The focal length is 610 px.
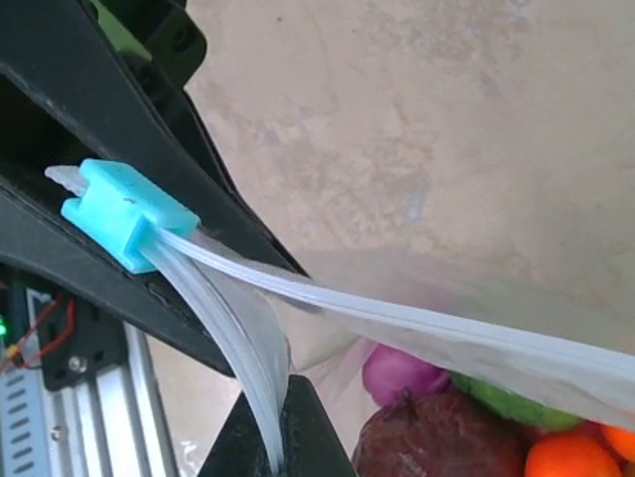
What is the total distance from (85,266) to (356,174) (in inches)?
13.83

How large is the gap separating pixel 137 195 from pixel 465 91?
1.257ft

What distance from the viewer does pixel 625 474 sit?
0.26 metres

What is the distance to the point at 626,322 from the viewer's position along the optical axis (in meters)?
0.35

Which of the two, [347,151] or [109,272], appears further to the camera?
[347,151]

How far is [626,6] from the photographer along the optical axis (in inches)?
16.34

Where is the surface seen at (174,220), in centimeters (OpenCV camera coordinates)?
(-2.0, -0.3, 8.4)

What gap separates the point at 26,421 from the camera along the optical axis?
1.464ft

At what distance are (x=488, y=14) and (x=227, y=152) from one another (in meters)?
0.22

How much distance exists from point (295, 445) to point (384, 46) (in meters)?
0.43

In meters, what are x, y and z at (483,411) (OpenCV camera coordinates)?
(0.075, 0.078, 0.284)

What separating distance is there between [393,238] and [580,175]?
0.399 feet

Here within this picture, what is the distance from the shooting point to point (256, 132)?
47.2cm

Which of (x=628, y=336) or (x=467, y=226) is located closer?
(x=628, y=336)

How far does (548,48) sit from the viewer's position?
0.42 meters

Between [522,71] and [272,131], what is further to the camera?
[272,131]

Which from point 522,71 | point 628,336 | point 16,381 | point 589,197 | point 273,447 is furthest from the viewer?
point 16,381

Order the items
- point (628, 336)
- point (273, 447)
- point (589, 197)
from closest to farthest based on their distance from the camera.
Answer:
point (273, 447) < point (628, 336) < point (589, 197)

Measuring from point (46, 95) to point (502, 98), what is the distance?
1.237 feet

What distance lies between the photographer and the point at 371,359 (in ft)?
1.09

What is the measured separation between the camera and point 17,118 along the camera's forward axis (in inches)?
4.47

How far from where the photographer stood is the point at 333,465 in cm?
6.7

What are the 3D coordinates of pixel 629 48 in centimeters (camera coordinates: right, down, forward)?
(20.4, -12.5, 40.4)
